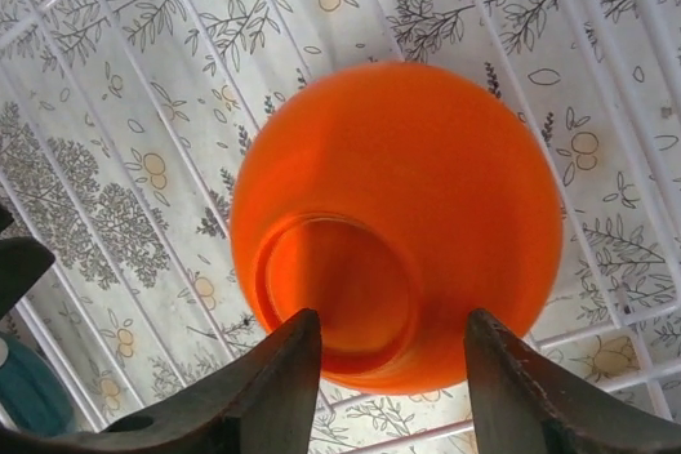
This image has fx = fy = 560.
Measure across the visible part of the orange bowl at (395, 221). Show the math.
True span: about 9.7 cm
Edges: (271, 120), (524, 333)
Span in pixels = sqrt((524 - 271)^2 + (333 - 120)^2) = 331 px
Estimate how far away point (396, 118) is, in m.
0.15
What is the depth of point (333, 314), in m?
0.15
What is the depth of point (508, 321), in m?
0.16
